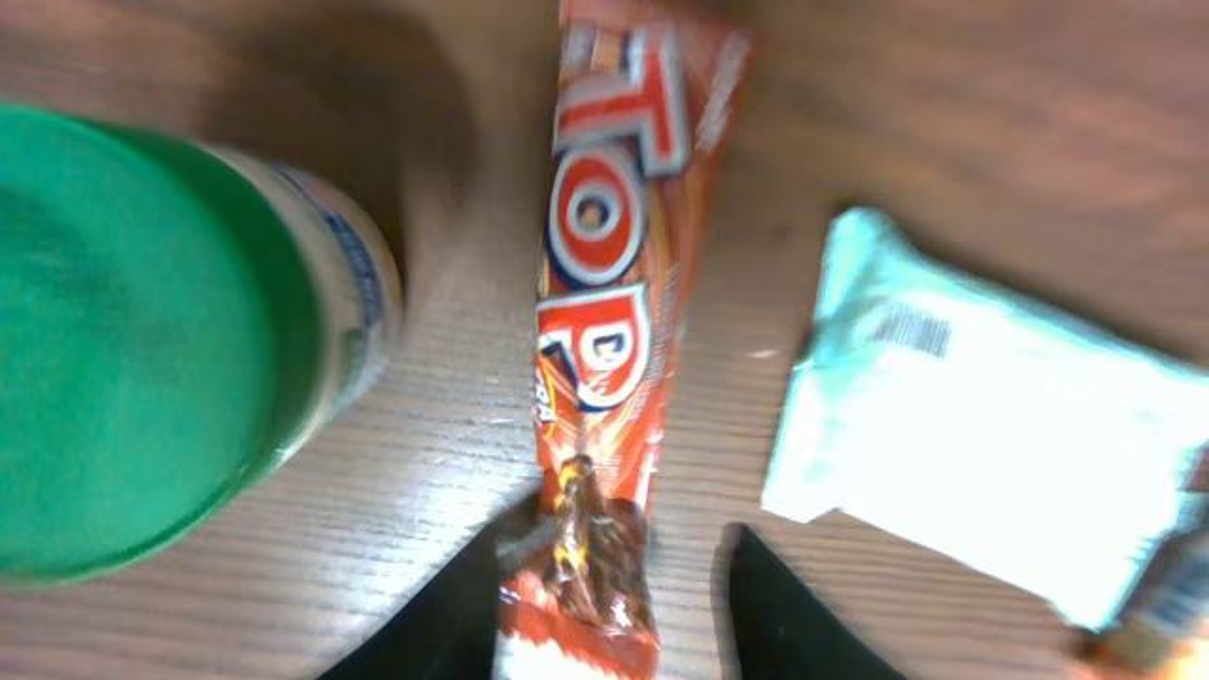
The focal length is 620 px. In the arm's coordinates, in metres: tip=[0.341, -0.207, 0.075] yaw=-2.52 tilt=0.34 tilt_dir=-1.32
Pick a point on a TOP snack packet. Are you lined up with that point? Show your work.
TOP snack packet: pixel (603, 323)
Spot straight below the gripper: (576, 450)
Gap right in the image ≈ 0.006 m
Gap up in the image ≈ 0.030 m
Image right, in the arm's axes = (cos(yaw), sin(yaw)) = (cos(-2.52), sin(-2.52)) = (-0.813, -0.582)
Image up, in the arm's axes = (-sin(yaw), cos(yaw)) = (0.582, -0.813)
Move = gap right × image right + gap up × image up = 0.006 × (-0.813, -0.582) + 0.030 × (0.582, -0.813) = (0.013, -0.028) m
New position = tip + move = (0.341, -0.207) + (0.013, -0.028) = (0.354, -0.235) m
Distance to move = √(0.013² + (-0.028)²) = 0.031 m
Lined up (within 0.02 m)? 0.031 ≥ 0.02, so no
